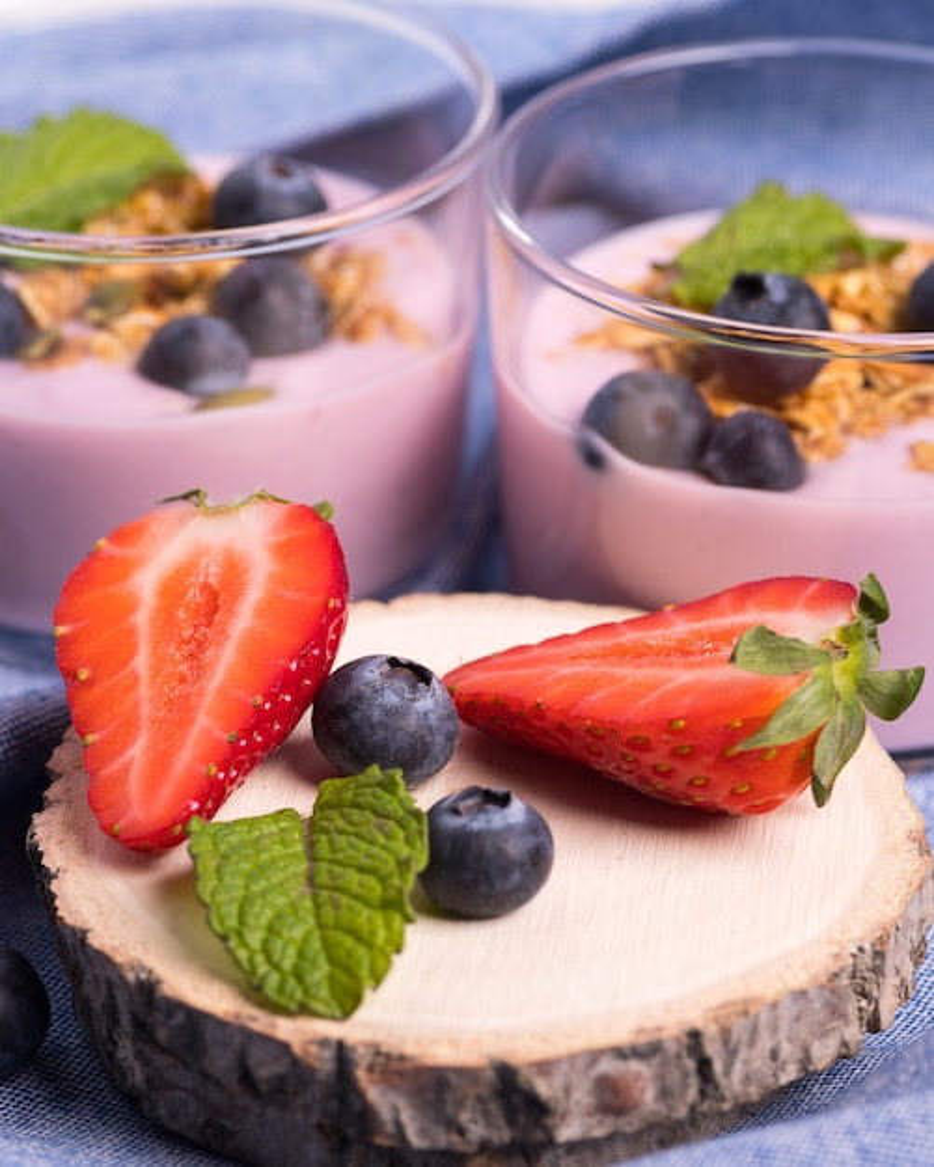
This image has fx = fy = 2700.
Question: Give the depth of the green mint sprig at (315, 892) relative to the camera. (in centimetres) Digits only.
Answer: 27.3

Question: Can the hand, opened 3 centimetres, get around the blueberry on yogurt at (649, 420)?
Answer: yes

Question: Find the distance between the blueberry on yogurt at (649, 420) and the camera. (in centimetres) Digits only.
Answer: 33.6

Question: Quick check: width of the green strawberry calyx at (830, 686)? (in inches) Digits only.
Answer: 0.7

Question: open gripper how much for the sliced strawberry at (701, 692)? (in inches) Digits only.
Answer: 0.9

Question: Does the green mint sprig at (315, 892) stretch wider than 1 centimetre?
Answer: yes

